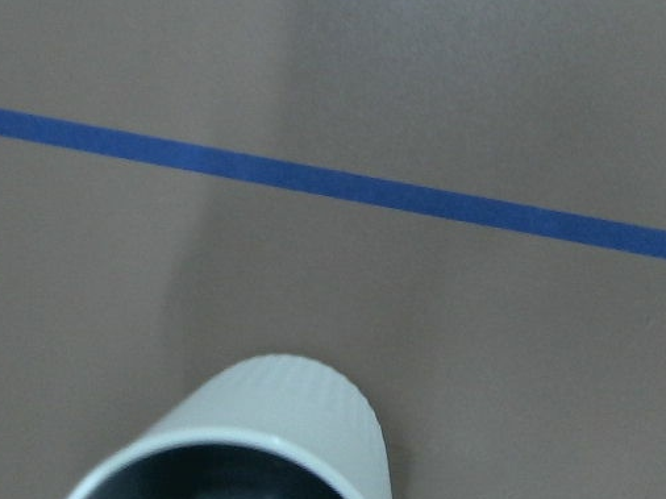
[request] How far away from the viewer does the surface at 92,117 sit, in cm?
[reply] 23.2 centimeters
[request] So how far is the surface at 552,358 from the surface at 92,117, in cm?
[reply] 19.6 centimeters
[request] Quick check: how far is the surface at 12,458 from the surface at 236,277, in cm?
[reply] 11.6 centimeters
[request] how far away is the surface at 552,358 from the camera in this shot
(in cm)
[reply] 22.8 centimeters
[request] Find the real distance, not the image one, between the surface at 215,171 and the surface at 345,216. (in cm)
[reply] 5.2 centimeters
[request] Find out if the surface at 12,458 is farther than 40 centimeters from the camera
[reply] no
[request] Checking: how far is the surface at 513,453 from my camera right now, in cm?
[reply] 23.2 centimeters
